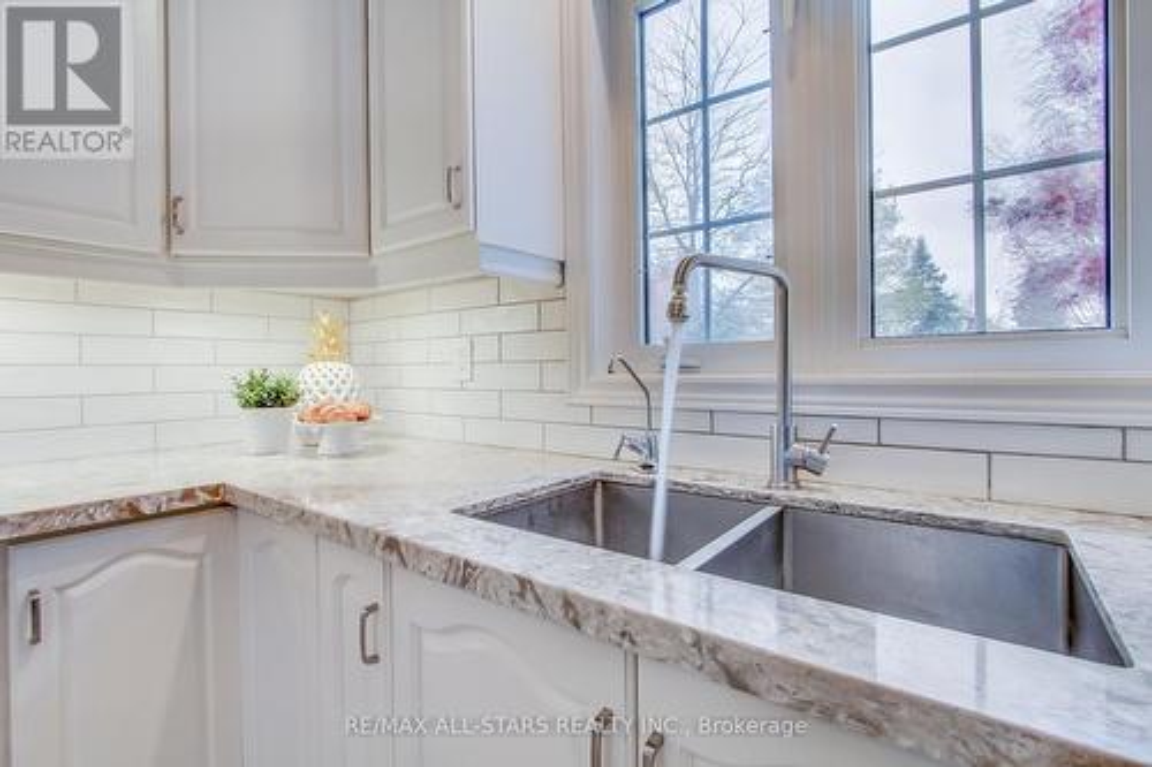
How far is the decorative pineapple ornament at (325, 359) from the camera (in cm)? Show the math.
Endpoints: (329, 312), (329, 403)
Actual span ≈ 26.1 cm
Apparent span = 403 − 312 = 91 px
Focal length ≈ 600 px
Distance from the camera = focal length × actual span ÷ apparent span = 600 × 26.1 ÷ 91 = 172.1 cm
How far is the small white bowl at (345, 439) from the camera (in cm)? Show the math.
Endpoints: (318, 440), (365, 440)
Actual span ≈ 11.9 cm
Apparent span = 365 − 318 = 47 px
Distance from the camera = focal length × actual span ÷ apparent span = 600 × 11.9 ÷ 47 = 151.9 cm
